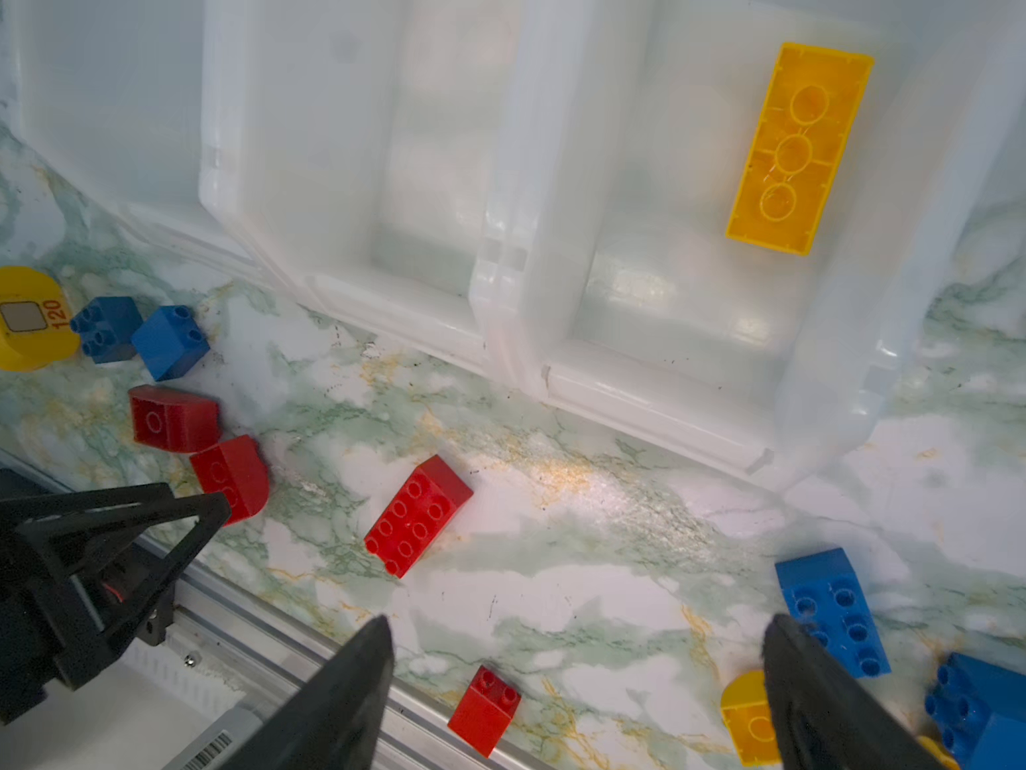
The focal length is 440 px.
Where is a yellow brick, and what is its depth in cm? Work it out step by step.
Position in the image: (800, 148)
Edge pixels: (754, 133), (841, 159)
Size in the image = sqrt((841 - 754)^2 + (159 - 133)^2) = 91 px
True size: about 3.2 cm
Distance = focal length * true size / size in the image = 440 * 3.2 / 91 = 15.5 cm
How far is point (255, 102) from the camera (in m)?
0.170
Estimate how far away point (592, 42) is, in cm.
13.4
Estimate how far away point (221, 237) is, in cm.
22.1
